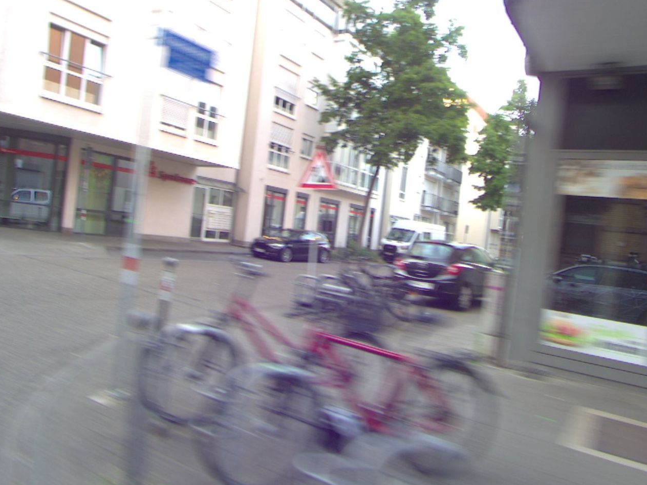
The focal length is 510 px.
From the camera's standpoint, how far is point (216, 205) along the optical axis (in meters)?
25.3

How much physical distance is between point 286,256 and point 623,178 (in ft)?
53.1

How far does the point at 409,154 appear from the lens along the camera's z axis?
2300 centimetres

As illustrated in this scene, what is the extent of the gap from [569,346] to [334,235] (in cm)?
2562

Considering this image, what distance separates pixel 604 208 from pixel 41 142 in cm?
1705

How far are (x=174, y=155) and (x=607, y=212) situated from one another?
49.5 feet

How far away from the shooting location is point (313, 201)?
28.9 metres

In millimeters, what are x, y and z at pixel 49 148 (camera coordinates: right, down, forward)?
(-9318, -3074, 17164)

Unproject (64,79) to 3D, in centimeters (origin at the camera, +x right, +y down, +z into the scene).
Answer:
(-745, -451, 1449)

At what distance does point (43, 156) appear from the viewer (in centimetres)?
1691

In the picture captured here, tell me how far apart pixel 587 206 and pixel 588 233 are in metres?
0.31

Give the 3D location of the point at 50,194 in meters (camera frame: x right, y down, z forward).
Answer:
(-9.11, -1.54, 16.91)

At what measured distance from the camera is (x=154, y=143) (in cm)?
1724

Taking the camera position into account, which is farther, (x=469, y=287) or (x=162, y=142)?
(x=162, y=142)

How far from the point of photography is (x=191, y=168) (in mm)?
21770

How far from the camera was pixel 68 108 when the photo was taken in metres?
14.6

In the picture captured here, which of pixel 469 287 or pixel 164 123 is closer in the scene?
pixel 469 287

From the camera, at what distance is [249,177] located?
24418mm

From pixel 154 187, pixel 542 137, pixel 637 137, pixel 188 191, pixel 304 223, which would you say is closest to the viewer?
pixel 637 137

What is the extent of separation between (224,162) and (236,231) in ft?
17.6

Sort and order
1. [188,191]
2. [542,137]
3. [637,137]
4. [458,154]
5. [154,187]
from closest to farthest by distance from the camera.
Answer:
[637,137] → [542,137] → [154,187] → [188,191] → [458,154]

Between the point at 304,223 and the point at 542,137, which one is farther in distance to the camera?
the point at 304,223

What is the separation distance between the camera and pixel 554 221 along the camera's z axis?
5853mm
